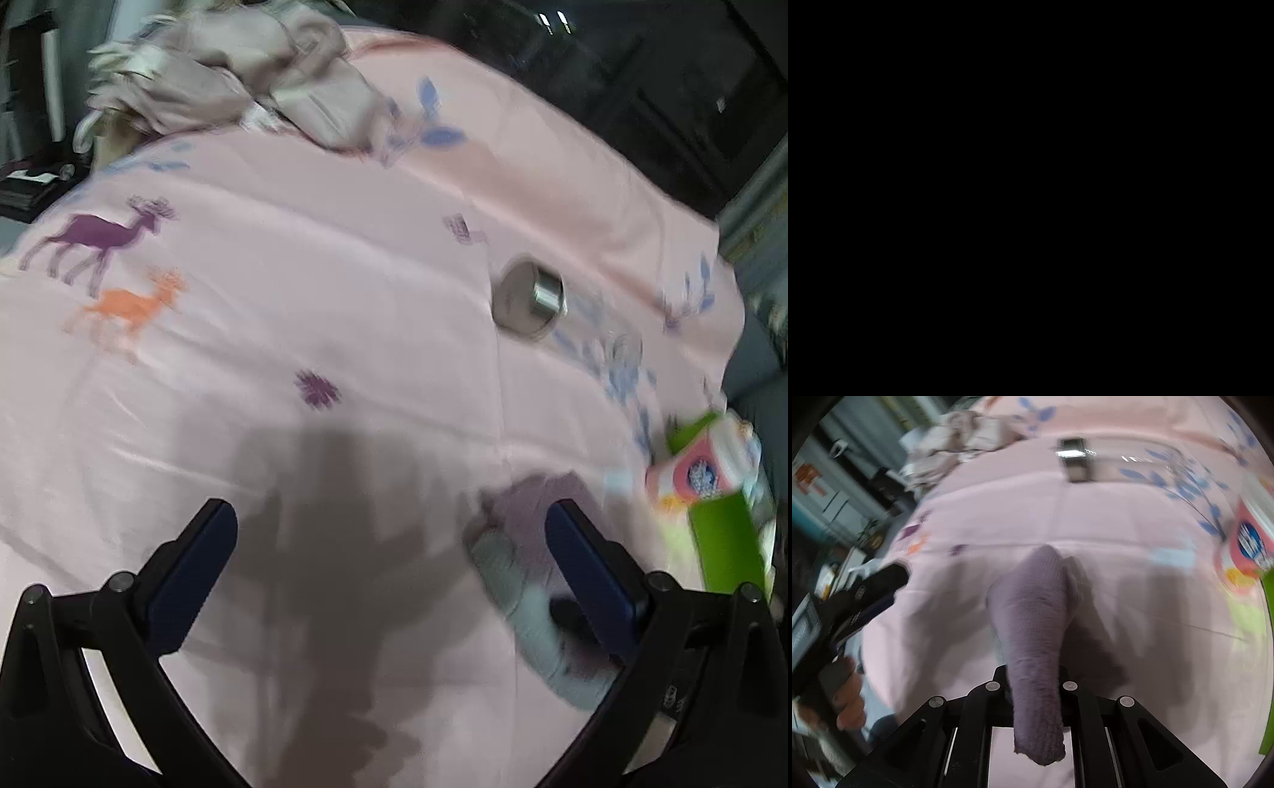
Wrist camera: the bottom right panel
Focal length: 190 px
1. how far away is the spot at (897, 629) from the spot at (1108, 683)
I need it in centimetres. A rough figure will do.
25
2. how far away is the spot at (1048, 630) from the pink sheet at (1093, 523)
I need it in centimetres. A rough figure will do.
13
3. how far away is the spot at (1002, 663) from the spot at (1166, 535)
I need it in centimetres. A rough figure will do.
19
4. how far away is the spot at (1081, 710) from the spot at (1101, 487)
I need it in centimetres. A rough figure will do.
23
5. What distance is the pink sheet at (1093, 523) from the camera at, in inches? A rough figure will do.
6
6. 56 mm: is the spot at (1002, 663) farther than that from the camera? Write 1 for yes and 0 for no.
1
